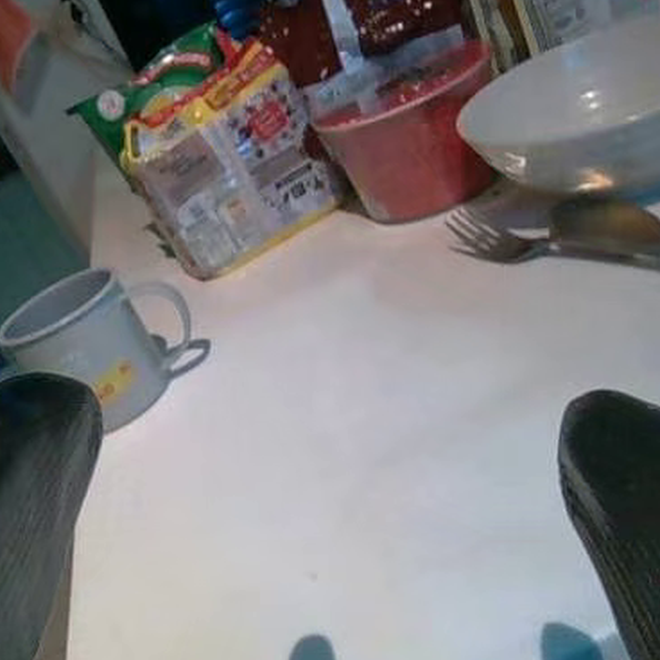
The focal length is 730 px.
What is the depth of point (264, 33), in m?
0.57
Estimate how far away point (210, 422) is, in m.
0.40
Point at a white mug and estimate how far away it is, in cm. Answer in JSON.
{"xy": [78, 330], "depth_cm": 41.3}
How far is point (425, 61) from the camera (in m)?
0.53
